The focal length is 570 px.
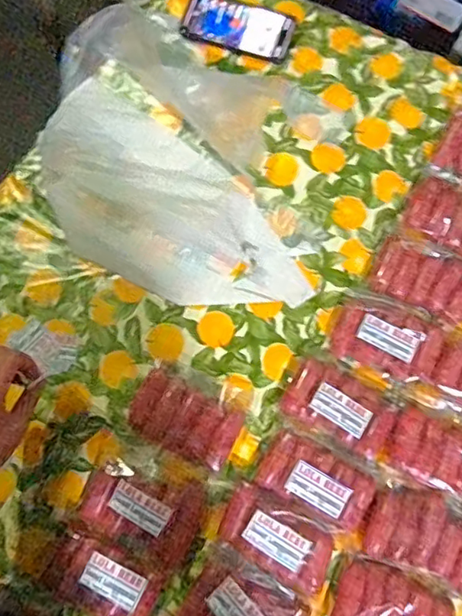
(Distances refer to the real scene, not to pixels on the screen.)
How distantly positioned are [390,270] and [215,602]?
1.431 ft

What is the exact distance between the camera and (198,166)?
2.518 ft

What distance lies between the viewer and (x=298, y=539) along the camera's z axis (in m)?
0.668

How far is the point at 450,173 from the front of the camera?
75.8 cm

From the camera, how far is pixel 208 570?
681mm

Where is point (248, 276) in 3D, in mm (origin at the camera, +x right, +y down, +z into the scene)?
(23, -42, 753)

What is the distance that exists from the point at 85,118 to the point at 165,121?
109 millimetres

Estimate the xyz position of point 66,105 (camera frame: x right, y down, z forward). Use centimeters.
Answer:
(-22.3, -27.5, 76.1)

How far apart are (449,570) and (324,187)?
48.4cm

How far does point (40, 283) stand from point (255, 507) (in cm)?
38.6

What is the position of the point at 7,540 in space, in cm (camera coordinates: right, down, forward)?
(-26.0, 26.9, 70.4)

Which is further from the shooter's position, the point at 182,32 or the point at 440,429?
the point at 182,32

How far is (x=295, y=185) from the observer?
2.536 feet

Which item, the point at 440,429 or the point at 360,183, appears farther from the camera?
the point at 360,183

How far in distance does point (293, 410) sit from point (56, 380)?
11.69 inches

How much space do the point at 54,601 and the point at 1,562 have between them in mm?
78

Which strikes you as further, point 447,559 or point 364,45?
point 364,45

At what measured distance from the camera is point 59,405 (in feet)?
2.401

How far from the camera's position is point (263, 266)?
2.473 feet

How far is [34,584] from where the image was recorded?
697 mm

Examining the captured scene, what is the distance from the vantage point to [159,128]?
2.574 ft
